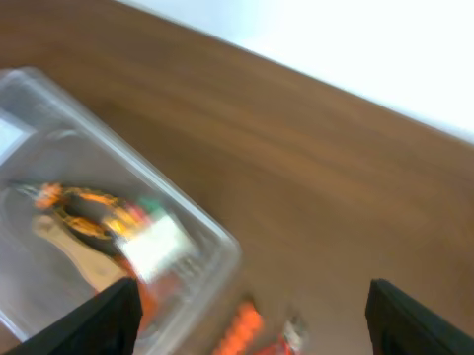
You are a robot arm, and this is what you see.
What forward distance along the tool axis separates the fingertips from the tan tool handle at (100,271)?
Roughly 9 in.

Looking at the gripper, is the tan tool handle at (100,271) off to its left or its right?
It's left for the tan tool handle at (100,271).

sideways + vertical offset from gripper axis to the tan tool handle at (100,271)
Move the gripper 7 in to the left and 7 in down.

